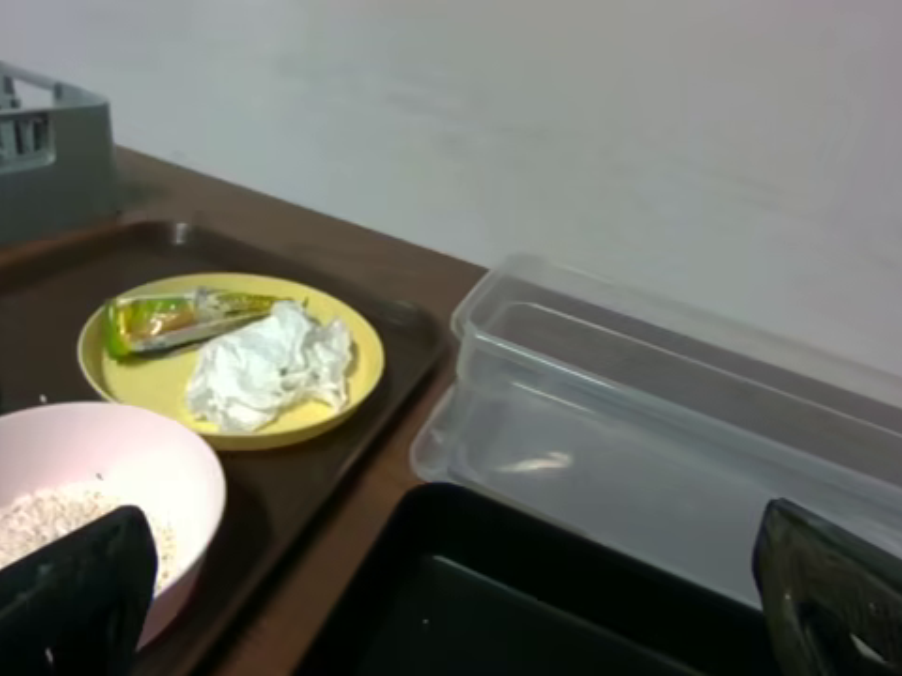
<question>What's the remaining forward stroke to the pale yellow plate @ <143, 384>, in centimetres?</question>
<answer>roughly 24.1 centimetres</answer>
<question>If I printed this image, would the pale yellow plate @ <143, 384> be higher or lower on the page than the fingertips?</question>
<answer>higher</answer>
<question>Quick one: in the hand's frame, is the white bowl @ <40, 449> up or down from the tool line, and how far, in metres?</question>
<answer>0.083 metres down</answer>
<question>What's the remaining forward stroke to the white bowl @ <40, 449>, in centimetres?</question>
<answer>roughly 14.5 centimetres</answer>
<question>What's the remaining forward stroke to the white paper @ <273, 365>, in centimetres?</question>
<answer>roughly 25.8 centimetres</answer>
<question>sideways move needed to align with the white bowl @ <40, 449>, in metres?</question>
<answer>0.175 metres to the left</answer>
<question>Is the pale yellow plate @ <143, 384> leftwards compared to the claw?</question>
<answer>yep</answer>
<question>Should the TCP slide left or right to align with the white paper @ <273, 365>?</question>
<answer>left</answer>
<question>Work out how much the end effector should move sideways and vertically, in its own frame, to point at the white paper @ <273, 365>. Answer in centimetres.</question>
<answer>10.4 centimetres to the left / 10.0 centimetres down</answer>
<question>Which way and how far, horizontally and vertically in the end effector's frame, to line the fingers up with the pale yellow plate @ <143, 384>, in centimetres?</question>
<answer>17.8 centimetres to the left / 10.4 centimetres down</answer>
